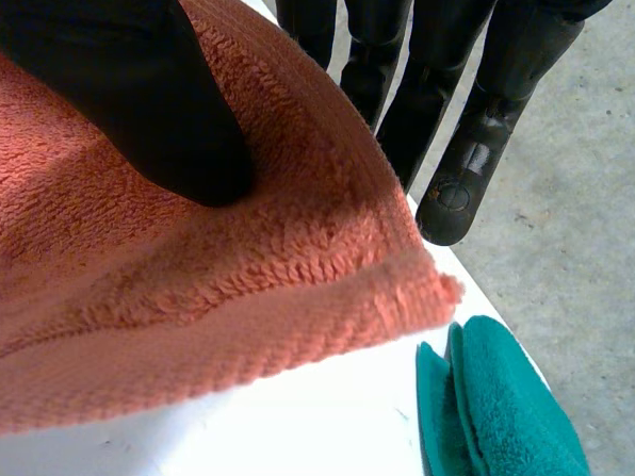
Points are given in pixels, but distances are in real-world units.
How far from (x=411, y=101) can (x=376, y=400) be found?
21.1cm

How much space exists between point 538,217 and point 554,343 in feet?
0.623

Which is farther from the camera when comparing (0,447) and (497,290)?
(497,290)

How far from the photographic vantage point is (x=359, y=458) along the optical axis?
236 millimetres

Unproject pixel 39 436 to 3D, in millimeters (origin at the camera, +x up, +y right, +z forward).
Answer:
(-64, -89, 134)

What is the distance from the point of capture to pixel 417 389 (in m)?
0.322

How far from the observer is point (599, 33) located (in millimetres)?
501

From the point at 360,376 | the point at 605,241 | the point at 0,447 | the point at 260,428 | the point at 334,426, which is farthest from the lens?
the point at 605,241

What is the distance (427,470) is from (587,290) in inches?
17.09

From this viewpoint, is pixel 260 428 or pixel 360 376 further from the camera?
pixel 360 376

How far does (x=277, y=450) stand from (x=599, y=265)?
54.5 centimetres

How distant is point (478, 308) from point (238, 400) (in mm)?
455

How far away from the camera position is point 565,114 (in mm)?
536

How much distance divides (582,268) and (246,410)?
54.7 cm

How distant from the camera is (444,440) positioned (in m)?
0.287

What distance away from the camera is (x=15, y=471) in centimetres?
12.5

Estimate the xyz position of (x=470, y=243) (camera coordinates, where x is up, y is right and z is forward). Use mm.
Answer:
(-8, 227, 626)

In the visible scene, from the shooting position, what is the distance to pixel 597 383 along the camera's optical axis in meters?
0.604

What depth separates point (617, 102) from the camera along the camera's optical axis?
1.676 feet

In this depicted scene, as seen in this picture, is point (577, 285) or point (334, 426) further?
point (577, 285)

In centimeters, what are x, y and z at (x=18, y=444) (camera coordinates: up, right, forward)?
(-6.4, -9.3, 12.9)

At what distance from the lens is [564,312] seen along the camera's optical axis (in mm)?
597

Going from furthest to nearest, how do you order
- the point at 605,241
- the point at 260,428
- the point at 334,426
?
the point at 605,241, the point at 334,426, the point at 260,428
